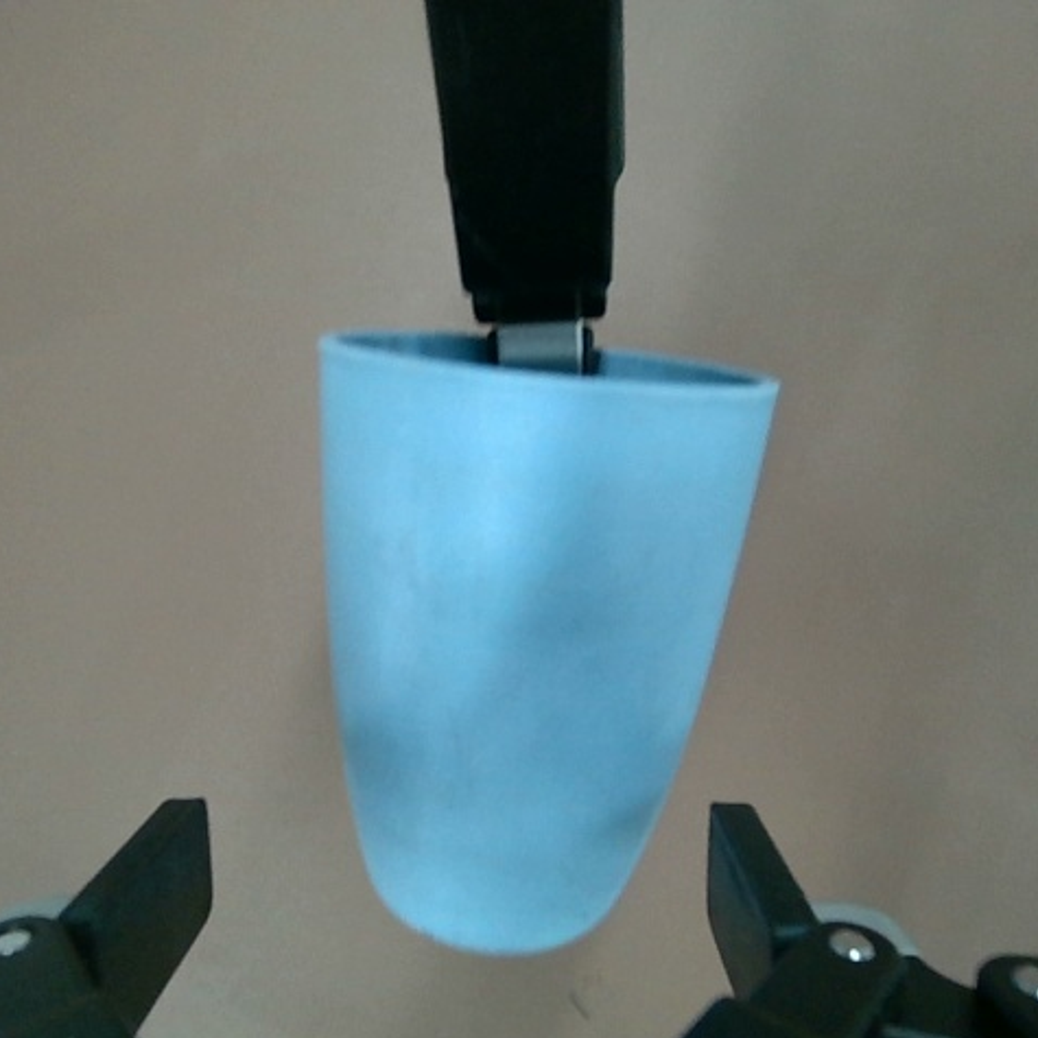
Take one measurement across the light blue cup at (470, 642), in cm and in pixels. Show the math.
Actual size ≈ 6.7 cm
Endpoints: (332, 628), (705, 667)
Apparent size = sqrt((705 - 332)^2 + (667 - 628)^2) = 375 px
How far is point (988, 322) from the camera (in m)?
0.605
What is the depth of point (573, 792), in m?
0.146
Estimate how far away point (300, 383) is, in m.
0.582
